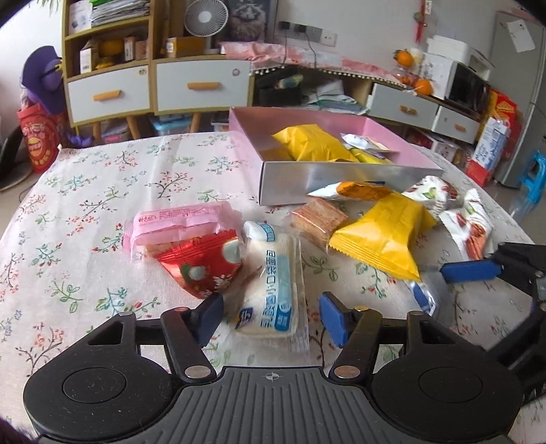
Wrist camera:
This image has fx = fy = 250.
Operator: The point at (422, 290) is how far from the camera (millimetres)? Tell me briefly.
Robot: In camera coordinates, the point at (422, 290) has a depth of 162 millimetres.
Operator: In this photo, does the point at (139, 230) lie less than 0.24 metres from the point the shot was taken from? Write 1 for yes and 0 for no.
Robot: 1
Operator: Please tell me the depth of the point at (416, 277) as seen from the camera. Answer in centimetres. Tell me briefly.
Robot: Measured from the camera, the point at (416, 277) is 16.1 centimetres away.
